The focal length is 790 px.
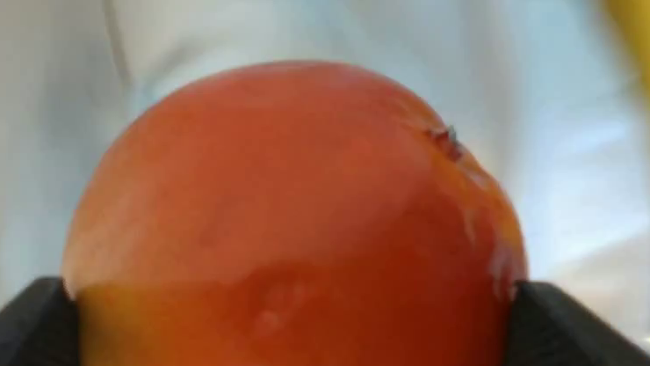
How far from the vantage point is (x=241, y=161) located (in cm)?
10.2

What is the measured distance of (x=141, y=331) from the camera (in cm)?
10.1

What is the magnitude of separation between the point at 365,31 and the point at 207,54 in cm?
5.2

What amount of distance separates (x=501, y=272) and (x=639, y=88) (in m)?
0.15

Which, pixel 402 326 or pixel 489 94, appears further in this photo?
pixel 489 94

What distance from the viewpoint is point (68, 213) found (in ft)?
0.84

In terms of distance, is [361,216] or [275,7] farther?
[275,7]

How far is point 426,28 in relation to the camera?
0.833 feet

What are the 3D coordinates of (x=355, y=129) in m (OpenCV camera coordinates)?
(0.004, -0.007, 0.105)

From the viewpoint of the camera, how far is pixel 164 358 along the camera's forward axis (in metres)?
0.10

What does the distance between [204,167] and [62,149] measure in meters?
0.17

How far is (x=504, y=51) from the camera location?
0.801 feet

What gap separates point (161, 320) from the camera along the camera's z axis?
3.92 inches

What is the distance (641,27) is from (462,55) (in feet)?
0.17

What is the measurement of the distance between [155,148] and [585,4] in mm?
176

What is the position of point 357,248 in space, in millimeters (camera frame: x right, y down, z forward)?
(4, 8, 98)

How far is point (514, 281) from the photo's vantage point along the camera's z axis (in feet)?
0.38

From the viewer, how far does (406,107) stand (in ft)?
0.37

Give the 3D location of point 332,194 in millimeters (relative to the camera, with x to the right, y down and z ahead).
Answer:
(1, 1, 99)

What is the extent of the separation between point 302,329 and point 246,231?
1.4 cm

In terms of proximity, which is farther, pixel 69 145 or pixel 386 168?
pixel 69 145
